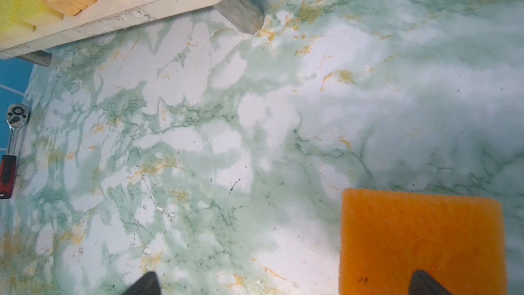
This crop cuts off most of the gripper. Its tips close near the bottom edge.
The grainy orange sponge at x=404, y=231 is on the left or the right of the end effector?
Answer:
Easy: right.
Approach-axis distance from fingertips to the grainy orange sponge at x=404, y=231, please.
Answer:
Approx. 2.8 centimetres.
